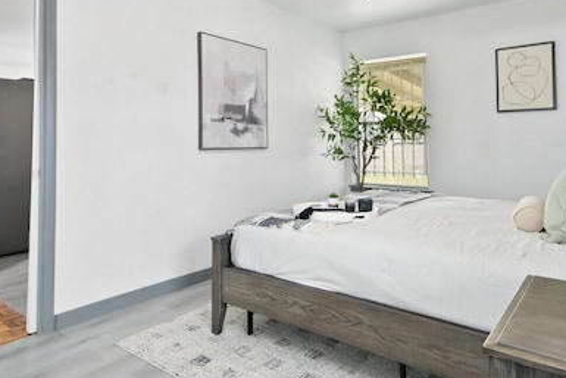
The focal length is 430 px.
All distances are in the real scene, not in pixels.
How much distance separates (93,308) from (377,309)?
195cm

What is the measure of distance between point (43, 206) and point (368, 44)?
4.13 metres

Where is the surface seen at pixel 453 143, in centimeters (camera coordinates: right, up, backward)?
(185, 52, -473)

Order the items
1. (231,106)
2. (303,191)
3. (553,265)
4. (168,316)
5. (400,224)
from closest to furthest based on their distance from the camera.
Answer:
(553,265)
(400,224)
(168,316)
(231,106)
(303,191)

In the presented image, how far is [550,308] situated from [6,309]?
3.29m

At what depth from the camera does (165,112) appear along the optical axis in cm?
332

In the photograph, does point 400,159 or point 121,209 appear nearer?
point 121,209

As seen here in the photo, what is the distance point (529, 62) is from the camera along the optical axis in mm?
4203

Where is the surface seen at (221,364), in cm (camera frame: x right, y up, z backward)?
(-33, -91, -236)

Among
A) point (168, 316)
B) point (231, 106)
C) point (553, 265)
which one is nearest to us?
point (553, 265)

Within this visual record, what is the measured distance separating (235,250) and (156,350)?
697 mm

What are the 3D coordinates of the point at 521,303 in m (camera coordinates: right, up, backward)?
(0.68, -0.32, -1.29)

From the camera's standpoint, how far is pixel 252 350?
98.7 inches

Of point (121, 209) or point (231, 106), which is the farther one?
point (231, 106)

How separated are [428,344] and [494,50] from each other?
3618 mm

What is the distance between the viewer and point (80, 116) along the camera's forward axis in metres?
2.77

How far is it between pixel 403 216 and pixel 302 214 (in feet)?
1.98

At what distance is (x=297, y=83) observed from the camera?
15.6 ft

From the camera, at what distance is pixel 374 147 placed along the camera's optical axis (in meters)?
4.89

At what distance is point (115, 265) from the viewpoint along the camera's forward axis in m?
3.07

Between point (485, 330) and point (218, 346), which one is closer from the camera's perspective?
point (485, 330)

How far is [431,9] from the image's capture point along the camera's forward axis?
4.49 m

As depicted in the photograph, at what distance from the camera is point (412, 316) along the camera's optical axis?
1.94 meters
